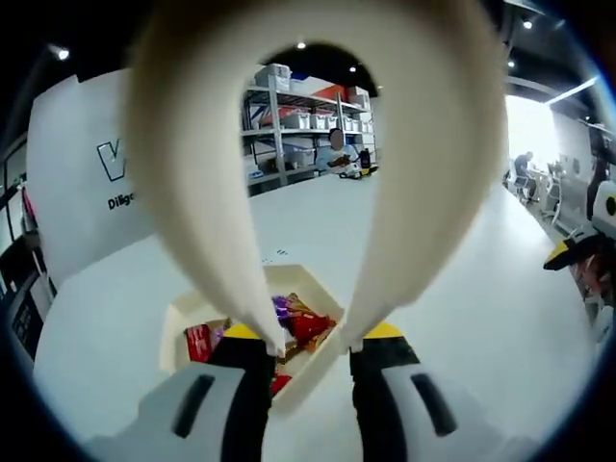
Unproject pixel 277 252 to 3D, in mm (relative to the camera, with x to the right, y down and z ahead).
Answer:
(-67, 41, 385)

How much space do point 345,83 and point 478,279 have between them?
5117mm

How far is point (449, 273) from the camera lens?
0.825ft

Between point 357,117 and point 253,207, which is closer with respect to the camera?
point 253,207

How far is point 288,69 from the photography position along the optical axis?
2.08m

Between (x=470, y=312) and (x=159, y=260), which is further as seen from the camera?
(x=159, y=260)

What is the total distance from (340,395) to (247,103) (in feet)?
10.17

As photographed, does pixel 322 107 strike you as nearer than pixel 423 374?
No

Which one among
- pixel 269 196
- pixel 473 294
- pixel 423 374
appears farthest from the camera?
pixel 269 196

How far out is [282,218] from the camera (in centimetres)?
57.5

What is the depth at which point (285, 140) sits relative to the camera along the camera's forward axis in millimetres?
2935

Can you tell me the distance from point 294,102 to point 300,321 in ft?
10.77

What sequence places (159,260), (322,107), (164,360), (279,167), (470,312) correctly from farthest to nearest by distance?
(322,107) → (279,167) → (159,260) → (470,312) → (164,360)

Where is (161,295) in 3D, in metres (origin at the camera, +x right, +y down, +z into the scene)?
(-0.265, 0.114, 0.271)

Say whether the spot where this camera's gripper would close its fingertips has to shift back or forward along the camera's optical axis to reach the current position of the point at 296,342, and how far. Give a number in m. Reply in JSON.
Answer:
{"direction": "forward", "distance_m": 0.041}

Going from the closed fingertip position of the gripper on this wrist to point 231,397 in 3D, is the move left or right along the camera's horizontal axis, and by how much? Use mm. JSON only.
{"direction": "left", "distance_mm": 21}

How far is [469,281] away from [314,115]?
2.99m

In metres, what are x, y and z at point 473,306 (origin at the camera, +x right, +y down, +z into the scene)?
(0.201, 0.095, 0.182)

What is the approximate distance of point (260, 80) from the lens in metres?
2.11

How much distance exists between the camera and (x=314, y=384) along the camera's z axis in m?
0.14

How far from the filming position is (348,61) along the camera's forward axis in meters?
2.90

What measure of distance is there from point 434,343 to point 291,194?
0.80 m

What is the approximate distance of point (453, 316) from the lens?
0.592 feet

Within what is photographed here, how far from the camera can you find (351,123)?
3.47 m

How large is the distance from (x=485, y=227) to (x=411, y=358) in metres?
0.49

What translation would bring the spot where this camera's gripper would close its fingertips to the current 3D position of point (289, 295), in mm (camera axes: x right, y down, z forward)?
(-27, 30, 121)

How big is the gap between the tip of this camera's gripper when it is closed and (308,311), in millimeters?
79
